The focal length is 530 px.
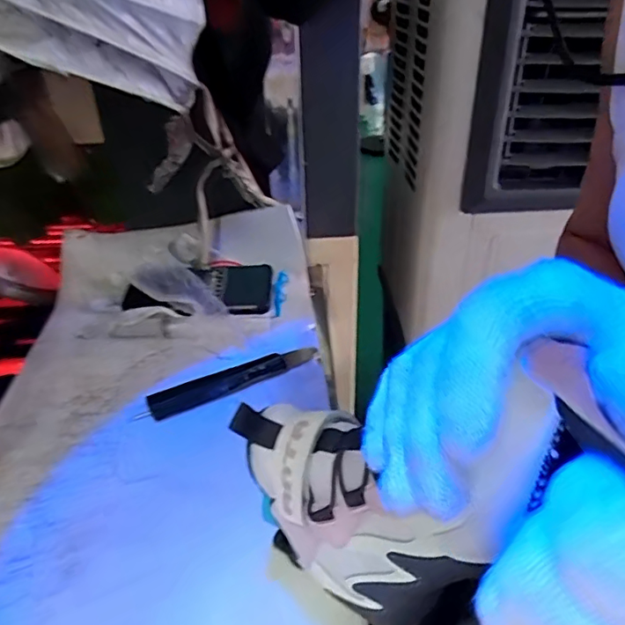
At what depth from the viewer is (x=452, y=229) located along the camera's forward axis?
78.4 centimetres

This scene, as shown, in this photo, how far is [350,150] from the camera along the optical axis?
0.663 m

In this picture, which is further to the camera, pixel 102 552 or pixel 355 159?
pixel 355 159

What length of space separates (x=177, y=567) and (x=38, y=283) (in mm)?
471

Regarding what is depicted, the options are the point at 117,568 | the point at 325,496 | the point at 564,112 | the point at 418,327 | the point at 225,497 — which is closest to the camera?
the point at 325,496

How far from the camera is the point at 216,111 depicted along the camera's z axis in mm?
522

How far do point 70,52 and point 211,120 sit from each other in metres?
0.167

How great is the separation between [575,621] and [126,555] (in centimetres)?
31.1

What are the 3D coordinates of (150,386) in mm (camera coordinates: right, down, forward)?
(-153, 70, 504)

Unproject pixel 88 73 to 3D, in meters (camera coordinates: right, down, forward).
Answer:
(-0.163, -0.174, 0.386)

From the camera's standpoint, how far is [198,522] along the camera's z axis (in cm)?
38.4

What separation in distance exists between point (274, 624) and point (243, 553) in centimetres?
5.3

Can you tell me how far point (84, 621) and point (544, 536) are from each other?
0.983ft

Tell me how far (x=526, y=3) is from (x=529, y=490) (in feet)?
2.091

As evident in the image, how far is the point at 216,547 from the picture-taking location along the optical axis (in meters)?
0.366

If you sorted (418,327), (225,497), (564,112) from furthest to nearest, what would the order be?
1. (418,327)
2. (564,112)
3. (225,497)

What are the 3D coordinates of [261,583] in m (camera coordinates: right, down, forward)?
(-0.033, 0.174, 0.342)

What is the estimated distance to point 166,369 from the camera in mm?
525

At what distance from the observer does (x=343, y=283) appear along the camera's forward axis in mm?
744

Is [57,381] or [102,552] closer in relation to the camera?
[102,552]

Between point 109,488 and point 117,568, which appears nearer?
point 117,568

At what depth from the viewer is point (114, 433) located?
17.80 inches

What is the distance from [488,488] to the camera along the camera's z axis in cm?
18.2
